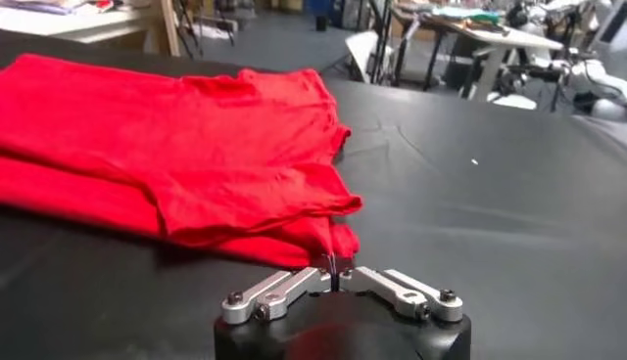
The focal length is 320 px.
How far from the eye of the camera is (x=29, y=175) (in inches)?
10.54

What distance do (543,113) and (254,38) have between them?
4408 millimetres

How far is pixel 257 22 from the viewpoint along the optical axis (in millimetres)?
5346

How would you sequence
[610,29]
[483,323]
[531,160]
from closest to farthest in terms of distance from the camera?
[483,323] → [531,160] → [610,29]

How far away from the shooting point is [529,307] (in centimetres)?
22.1

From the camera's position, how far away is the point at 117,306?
197 millimetres

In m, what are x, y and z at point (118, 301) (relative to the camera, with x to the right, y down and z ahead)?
(-0.124, 0.073, 0.200)

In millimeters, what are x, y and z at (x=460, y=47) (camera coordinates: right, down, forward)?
(1532, -1460, 3382)

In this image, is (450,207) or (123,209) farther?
(450,207)

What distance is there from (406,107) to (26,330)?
499 mm

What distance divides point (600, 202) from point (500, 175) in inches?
3.92

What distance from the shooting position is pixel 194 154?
12.85 inches

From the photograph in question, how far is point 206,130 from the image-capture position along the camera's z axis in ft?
1.21

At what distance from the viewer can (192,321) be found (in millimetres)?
194

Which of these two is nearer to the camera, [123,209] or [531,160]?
[123,209]

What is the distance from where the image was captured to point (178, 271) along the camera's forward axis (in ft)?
0.73

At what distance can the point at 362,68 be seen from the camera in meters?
2.97

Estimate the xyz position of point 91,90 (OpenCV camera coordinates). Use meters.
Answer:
(-0.294, -0.125, 0.418)

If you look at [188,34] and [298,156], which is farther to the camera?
[188,34]

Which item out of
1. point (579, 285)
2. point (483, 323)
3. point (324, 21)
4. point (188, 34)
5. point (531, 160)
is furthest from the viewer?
point (324, 21)

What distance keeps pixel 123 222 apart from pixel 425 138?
35.7 cm

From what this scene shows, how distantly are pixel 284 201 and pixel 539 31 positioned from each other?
8.011ft

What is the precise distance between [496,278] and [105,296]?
271 mm
